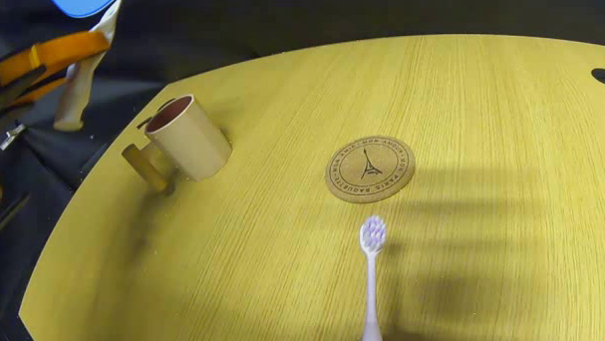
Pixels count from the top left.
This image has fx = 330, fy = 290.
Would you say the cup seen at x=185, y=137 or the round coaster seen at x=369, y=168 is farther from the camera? the cup
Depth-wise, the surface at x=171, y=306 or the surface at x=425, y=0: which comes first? the surface at x=171, y=306
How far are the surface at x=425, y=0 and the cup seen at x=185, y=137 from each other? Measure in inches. ~16.5 inches
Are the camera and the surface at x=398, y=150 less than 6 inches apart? no
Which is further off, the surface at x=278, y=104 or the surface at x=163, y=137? the surface at x=278, y=104
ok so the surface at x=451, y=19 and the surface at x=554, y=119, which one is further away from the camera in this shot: the surface at x=451, y=19
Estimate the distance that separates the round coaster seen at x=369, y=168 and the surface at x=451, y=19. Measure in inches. ~13.8 inches
